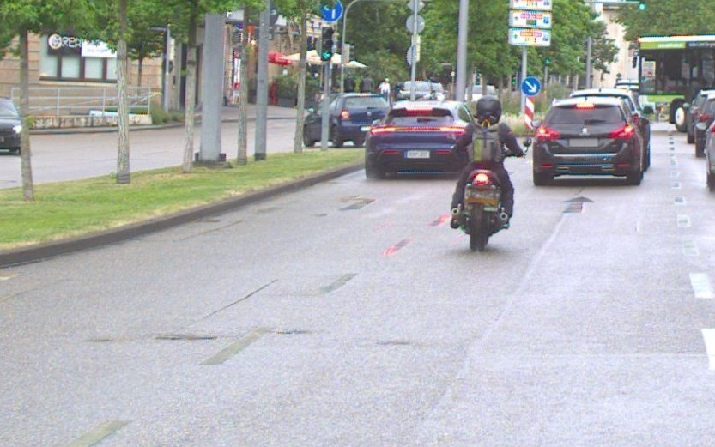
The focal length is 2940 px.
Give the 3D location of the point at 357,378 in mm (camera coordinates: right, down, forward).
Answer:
(3, 898, 17175)

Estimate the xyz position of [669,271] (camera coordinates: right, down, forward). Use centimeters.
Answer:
(281, 43, 2650)

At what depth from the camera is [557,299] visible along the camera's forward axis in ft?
76.1

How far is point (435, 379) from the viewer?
17.0 m

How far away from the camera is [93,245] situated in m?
29.9

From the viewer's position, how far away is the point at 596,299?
76.1 ft

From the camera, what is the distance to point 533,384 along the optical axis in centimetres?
1658

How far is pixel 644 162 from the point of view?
1869 inches

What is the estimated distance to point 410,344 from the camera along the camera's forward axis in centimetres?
1912

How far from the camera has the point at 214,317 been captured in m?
21.4

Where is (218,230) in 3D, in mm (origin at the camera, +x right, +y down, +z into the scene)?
(-1641, 77, 34749)

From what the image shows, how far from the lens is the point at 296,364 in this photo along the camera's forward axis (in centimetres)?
1776
